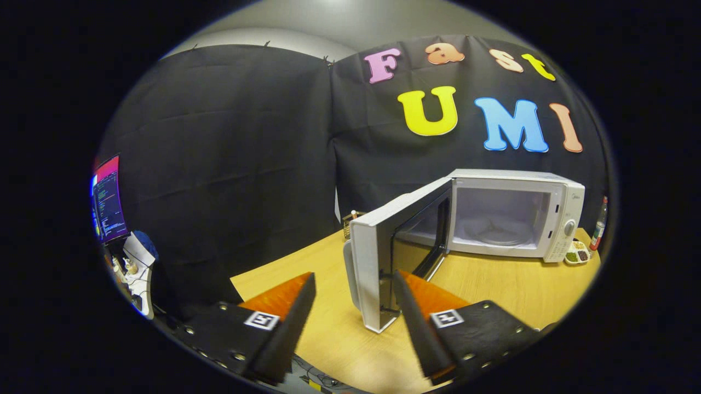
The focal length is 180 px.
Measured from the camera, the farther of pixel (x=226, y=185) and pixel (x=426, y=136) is pixel (x=426, y=136).
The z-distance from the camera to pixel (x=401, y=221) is 191 mm.
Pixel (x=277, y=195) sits 819 mm from the camera.
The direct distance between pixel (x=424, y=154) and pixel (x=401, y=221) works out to 738 mm.
